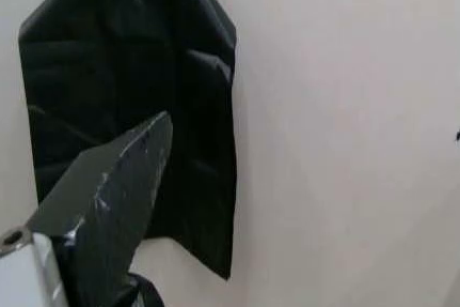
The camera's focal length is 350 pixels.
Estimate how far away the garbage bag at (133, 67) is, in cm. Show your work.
Physical span ~ 26.1 cm
Endpoints: (22, 67), (234, 67)
Span in the image = 234 - 22 = 212 px
Distance from the camera = focal length * physical span / span in the image = 350 * 26.1 / 212 = 43.1 cm
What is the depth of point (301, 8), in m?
0.49
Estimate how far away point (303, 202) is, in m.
0.54
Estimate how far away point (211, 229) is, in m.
0.48
